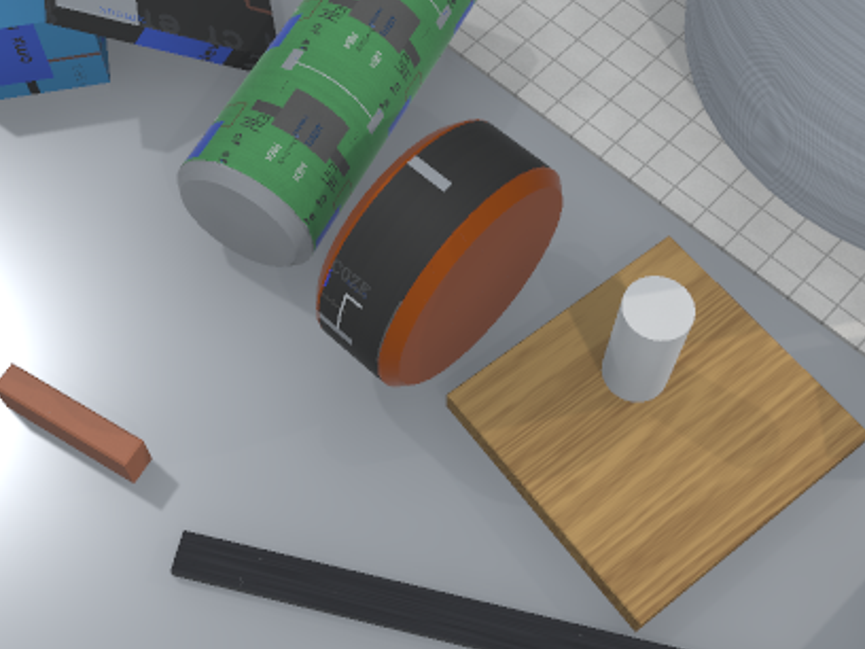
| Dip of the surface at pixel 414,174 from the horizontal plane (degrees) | 6 deg |
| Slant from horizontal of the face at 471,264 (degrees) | 90 deg |
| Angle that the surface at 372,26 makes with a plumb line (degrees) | 69 deg |
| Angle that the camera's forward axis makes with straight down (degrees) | 26 deg |
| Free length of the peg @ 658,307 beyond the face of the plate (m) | 0.046 meters |
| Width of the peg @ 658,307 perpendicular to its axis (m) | 0.022 meters |
